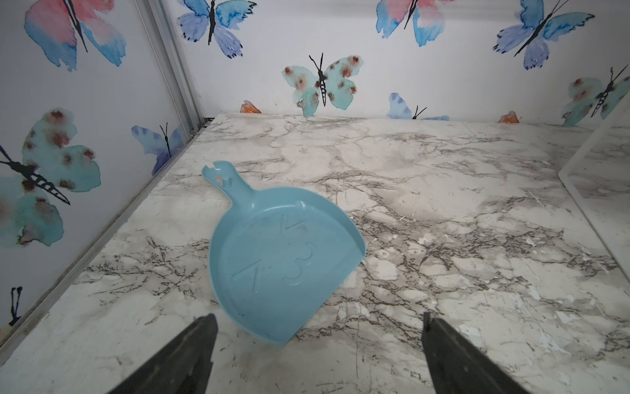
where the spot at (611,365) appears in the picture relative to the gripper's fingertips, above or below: below
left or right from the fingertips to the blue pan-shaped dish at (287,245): left
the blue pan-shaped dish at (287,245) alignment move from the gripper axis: left: 1.2 in, down: 2.1 in
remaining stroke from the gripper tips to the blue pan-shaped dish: 4.8 in
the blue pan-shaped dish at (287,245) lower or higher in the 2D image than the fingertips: higher
